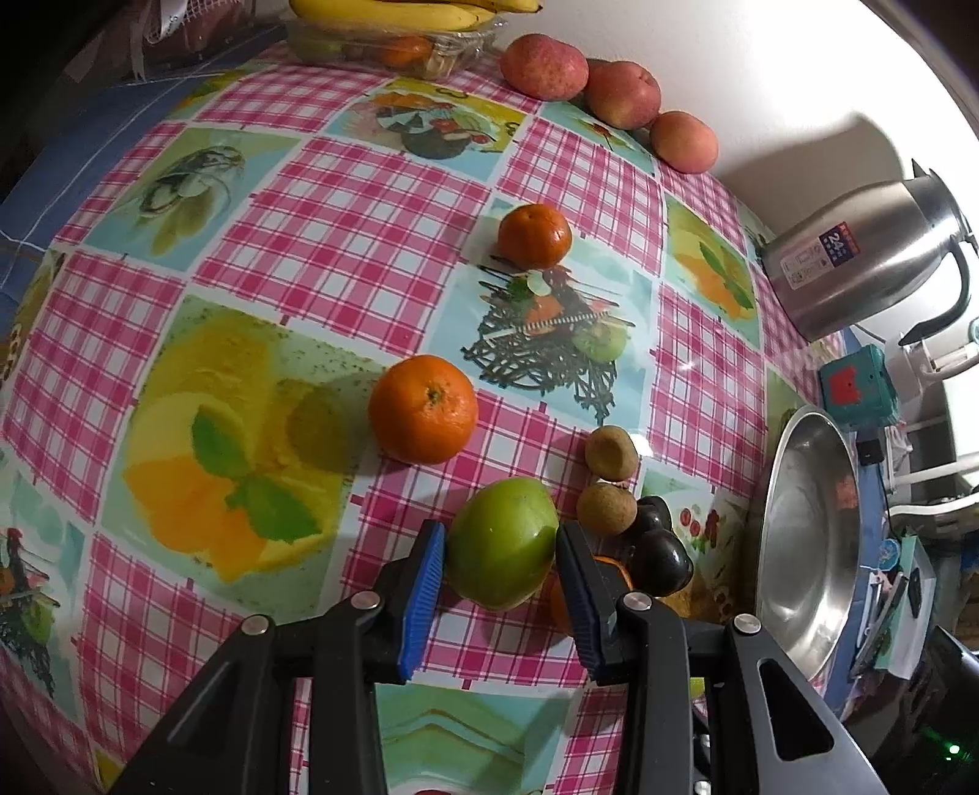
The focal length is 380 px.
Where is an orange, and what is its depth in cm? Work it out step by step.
Position in the image: (423, 410)
Edges: (402, 360), (445, 460)
Apparent size = sqrt((445 - 402)^2 + (460 - 360)^2) = 109 px
Physical size: about 3.8 cm
Depth = focal length * physical size / apparent size = 380 * 3.8 / 109 = 13.2 cm
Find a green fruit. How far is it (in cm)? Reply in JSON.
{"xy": [501, 536], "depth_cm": 11.4}
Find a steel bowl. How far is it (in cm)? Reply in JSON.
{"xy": [803, 523], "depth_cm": 24.1}
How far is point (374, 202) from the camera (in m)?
0.17
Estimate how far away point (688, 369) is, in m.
0.21
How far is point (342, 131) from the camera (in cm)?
16.7
